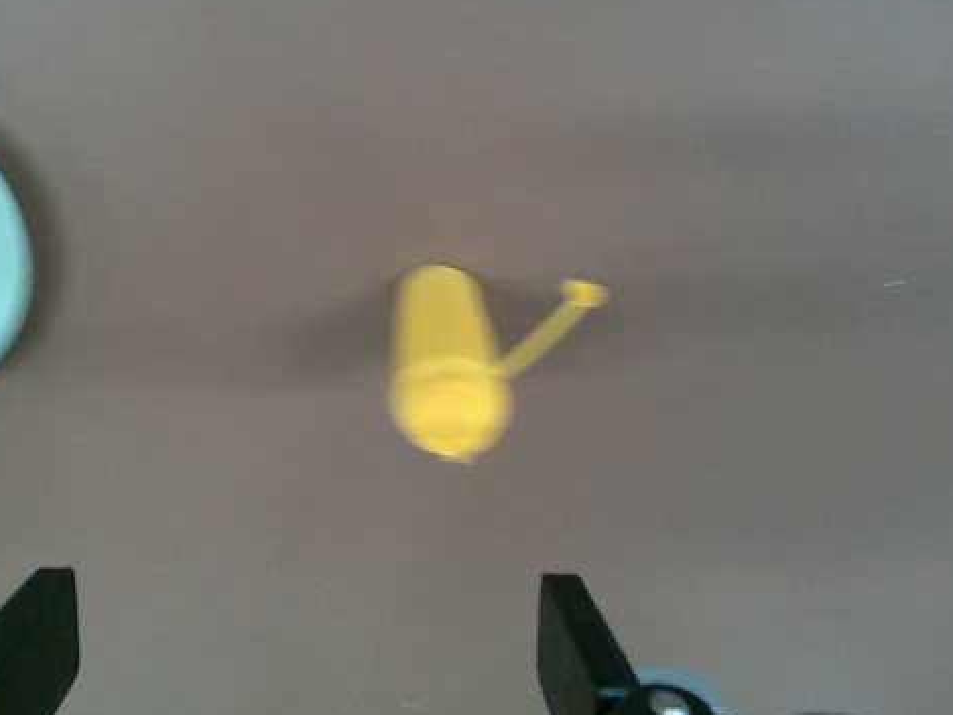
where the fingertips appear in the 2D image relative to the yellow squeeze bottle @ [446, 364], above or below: Below
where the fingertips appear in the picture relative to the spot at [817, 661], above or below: Above
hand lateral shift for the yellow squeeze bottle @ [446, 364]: Right 0.05 meters
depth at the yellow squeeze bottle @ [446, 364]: 0.35 meters
